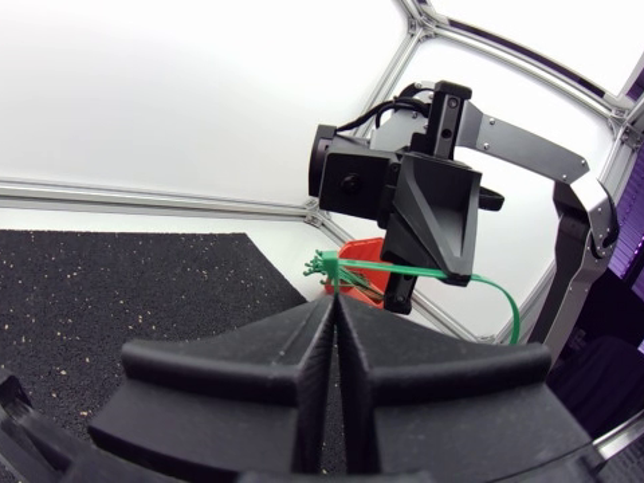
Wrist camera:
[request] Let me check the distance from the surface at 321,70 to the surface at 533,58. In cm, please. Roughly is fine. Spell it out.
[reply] sixty-one centimetres
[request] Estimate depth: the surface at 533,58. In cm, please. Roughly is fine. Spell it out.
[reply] fifty-eight centimetres
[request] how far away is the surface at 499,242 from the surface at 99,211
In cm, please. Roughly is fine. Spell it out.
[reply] ninety-three centimetres
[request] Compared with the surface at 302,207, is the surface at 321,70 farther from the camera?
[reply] no
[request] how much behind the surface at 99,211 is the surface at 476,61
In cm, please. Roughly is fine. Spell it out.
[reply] twenty-three centimetres
